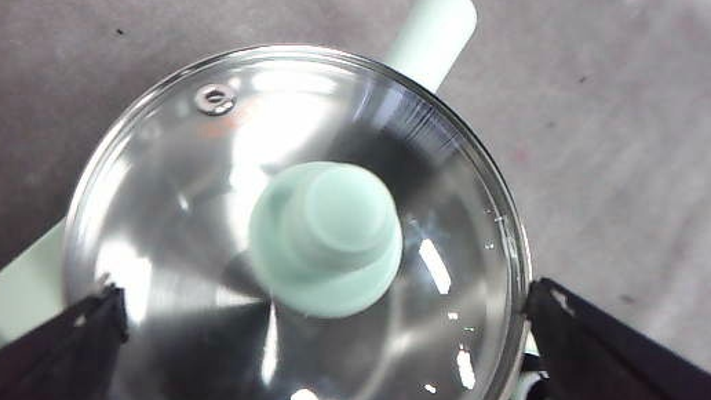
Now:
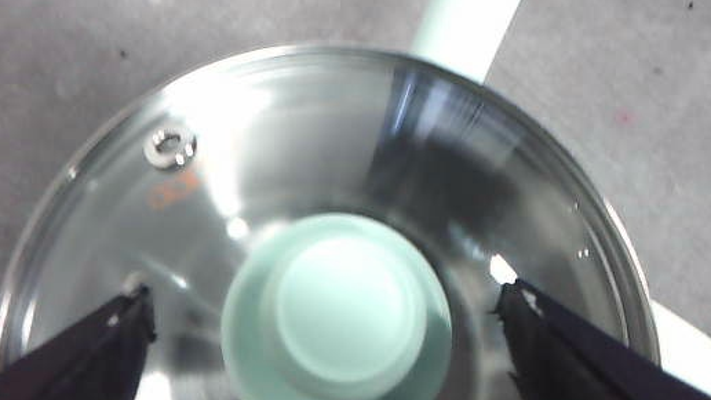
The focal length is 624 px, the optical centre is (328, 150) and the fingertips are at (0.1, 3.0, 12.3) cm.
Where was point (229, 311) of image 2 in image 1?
[256, 209]
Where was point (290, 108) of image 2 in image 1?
[302, 90]
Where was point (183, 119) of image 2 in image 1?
[229, 82]
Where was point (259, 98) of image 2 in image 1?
[281, 79]
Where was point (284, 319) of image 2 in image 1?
[311, 206]
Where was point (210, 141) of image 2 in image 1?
[243, 101]
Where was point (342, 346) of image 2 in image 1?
[345, 228]
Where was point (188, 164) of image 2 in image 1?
[225, 114]
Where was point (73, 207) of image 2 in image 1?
[138, 126]
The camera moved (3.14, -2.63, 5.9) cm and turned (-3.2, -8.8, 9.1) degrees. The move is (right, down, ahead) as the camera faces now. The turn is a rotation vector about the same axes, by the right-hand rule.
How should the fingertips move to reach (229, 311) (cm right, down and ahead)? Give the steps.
Same point in image 1: (256, 209)
Lens distortion: small
With the camera's turn undone = (256, 209) rotated by (3.2, 8.8, -9.1) degrees = (359, 177)
Shift in y = 177 - 311 = -134 px
Pixels from centre = 177 - 150 = 27 px
Depth = (focal length * move down - pixels from centre * move ahead) / shift = (624 * (-2.63) - 27 * 5.9) / (-134) = (-1641.12 - 159.3) / (-134) = -1800.42 / (-134) = 13.4 cm
Right of the camera = (x - centre x) * depth / focal length = (229 - 328) * 13.4 / 624 = -2.1 cm
Down from the camera = (y - centre y) * depth / focal length = (311 - 150) * 13.4 / 624 = 3.5 cm
From the fingertips = (right, down, depth) - fingertips = (-2.1, 3.5, 13.4) - (0.1, 3.0, 12.3) = (-2.2, 0.5, 1.1) cm
Between the fingers? maybe
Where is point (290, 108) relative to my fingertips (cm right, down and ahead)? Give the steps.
Same point in image 1: (302, 90)
Lens distortion: small
With the camera's turn undone = (302, 90) rotated by (3.2, 8.8, -9.1) degrees = (386, 52)
Shift in x = 386 - 290 = 96 px
Pixels from centre = 386 - 328 = 58 px
Depth = (focal length * move right - pixels from centre * move ahead) / shift = (624 * 3.14 - 58 * 5.9) / 96 = (1959.36 - 342.2) / 96 = 1617.16 / 96 = 16.8 cm
Right of the camera = (x - centre x) * depth / focal length = (290 - 328) * 16.8 / 624 = -1.0 cm
Down from the camera = (y - centre y) * depth / focal length = (108 - 150) * 16.8 / 624 = -1.1 cm
From the fingertips = (right, down, depth) - fingertips = (-1.0, -1.1, 16.8) - (0.1, 3.0, 12.3) = (-1.1, -4.1, 4.5) cm
Between the fingers? no
